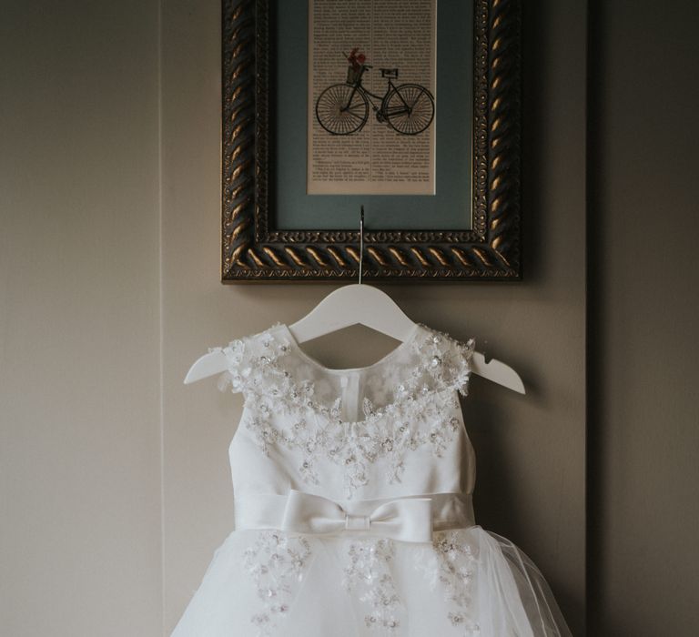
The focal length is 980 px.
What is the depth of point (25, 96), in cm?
132.4
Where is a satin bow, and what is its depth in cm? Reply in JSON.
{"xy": [358, 519], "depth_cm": 115.7}
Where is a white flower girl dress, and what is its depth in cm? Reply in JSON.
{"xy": [360, 504], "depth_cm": 117.6}
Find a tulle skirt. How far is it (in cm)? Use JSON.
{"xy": [371, 589], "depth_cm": 114.0}
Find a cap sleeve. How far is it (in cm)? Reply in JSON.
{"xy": [461, 364], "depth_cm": 122.7}
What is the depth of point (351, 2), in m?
1.275
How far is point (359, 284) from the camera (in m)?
1.235
